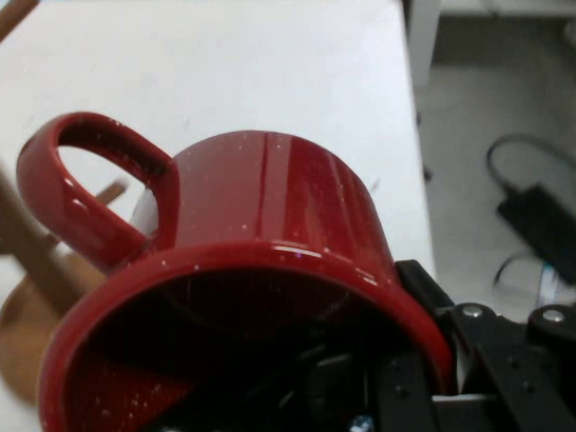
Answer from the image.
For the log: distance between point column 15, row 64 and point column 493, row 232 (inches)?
34.4 inches
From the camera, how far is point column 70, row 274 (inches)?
16.4 inches
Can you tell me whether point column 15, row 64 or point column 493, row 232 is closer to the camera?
Point column 15, row 64
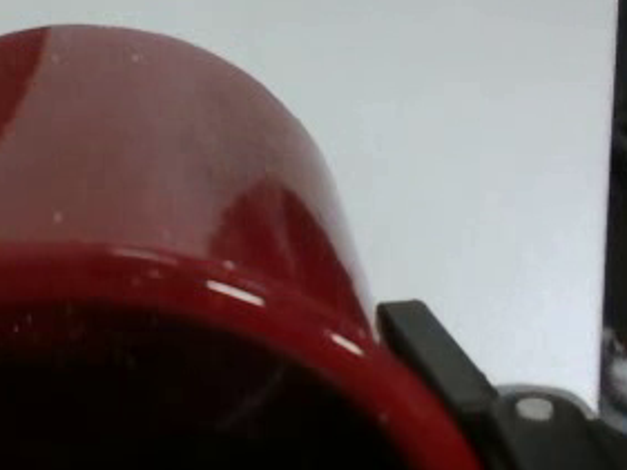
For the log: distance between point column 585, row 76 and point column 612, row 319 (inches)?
16.2 inches
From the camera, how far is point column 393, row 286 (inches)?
16.5 inches
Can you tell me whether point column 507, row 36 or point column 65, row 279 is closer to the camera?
Point column 65, row 279
